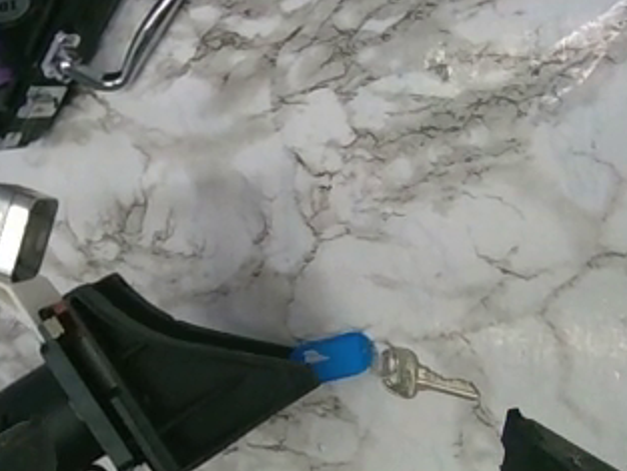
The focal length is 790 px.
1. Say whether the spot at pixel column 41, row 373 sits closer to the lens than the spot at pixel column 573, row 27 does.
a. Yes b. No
b
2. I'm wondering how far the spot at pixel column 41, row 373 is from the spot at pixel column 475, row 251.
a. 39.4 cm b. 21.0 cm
b
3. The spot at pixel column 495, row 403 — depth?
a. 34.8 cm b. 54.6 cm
a
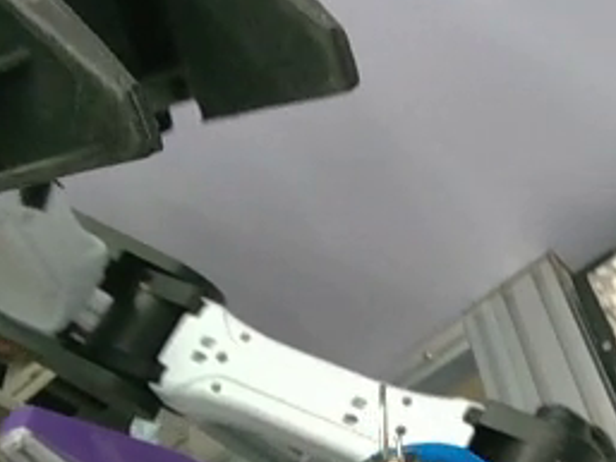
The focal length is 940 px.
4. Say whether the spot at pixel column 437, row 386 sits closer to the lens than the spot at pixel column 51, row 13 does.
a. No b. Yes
a
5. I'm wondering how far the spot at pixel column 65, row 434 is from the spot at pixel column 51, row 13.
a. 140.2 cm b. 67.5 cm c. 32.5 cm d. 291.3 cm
b
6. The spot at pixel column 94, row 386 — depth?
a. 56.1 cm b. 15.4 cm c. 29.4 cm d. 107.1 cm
a
